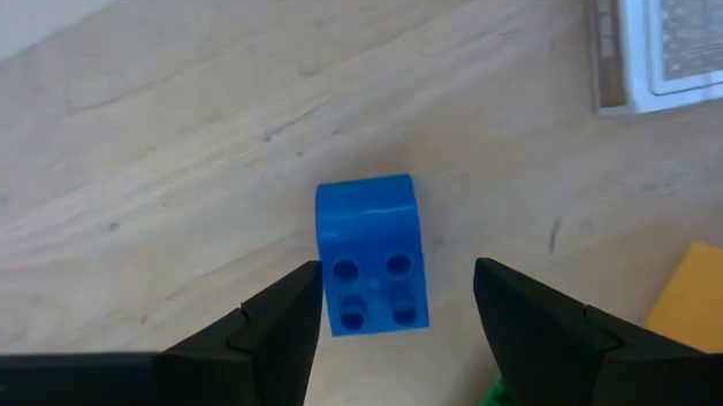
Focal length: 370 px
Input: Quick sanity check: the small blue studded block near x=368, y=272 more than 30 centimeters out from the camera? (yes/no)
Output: No.
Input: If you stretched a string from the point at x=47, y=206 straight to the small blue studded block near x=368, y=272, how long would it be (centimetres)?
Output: About 13.0 centimeters.
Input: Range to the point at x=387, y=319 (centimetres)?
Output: About 11.2 centimeters.
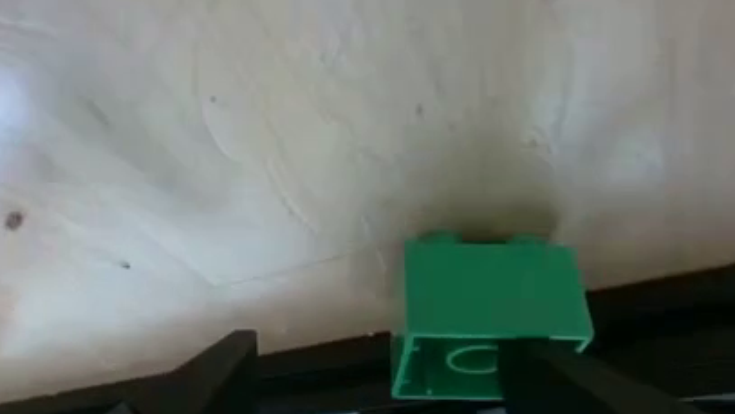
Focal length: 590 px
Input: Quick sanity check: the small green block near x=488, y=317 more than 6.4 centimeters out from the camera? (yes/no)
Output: Yes.
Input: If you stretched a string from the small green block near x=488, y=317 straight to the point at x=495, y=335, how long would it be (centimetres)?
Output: About 0.4 centimeters.
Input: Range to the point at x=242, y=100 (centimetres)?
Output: About 9.2 centimeters.
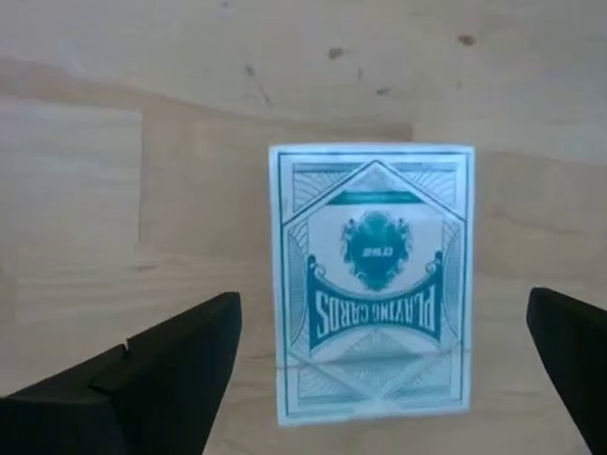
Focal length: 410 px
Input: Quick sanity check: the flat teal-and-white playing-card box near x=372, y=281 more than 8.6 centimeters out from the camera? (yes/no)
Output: Yes.
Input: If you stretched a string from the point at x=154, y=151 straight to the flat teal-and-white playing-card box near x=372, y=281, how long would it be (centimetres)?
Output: About 8.6 centimeters.
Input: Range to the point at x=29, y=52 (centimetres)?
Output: About 14.2 centimeters.
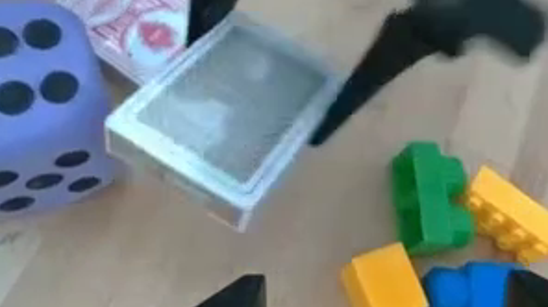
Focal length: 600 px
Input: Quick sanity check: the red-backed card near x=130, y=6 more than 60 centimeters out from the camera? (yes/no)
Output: No.
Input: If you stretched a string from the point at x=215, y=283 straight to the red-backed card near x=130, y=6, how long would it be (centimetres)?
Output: About 17.4 centimeters.
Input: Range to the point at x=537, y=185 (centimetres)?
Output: About 38.5 centimeters.
